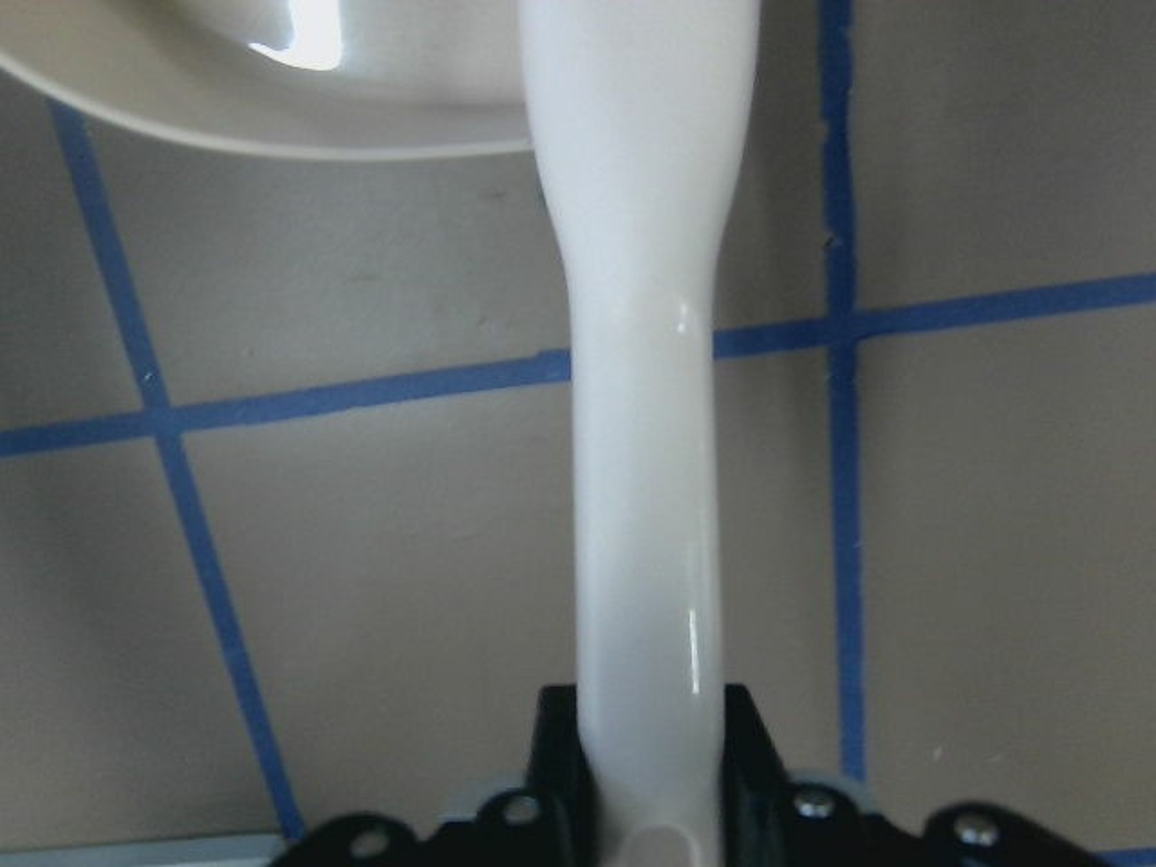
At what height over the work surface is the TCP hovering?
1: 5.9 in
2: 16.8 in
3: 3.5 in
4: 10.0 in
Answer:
1: 5.9 in
